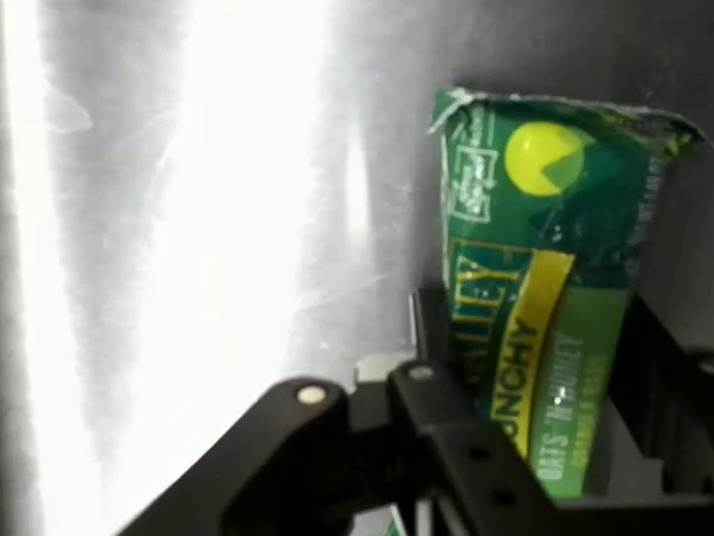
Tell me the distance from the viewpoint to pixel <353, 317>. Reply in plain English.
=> Depth: 17.7 cm.
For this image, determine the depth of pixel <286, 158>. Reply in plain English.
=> Estimated at 16.7 cm.
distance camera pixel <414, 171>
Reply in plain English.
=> Around 16.3 cm.
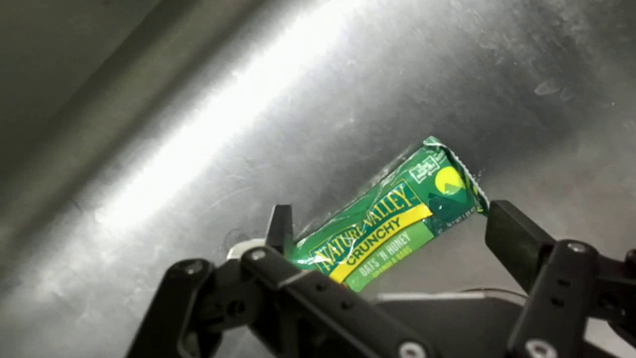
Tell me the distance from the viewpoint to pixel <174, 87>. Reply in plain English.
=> Depth: 19.9 cm.
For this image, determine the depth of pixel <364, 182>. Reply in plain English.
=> Estimated at 21.1 cm.
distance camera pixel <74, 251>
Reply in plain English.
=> Around 21.8 cm.
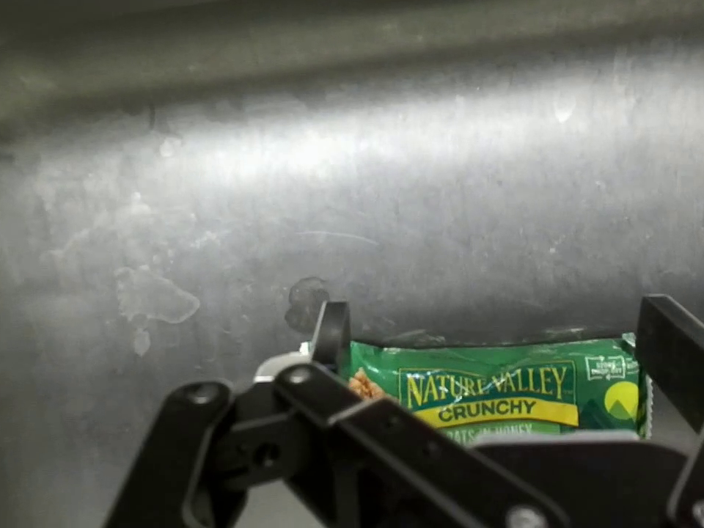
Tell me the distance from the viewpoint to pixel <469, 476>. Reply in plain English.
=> Depth: 7.7 cm.
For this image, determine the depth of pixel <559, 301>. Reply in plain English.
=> Estimated at 21.0 cm.
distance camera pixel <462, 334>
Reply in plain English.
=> Around 21.8 cm.
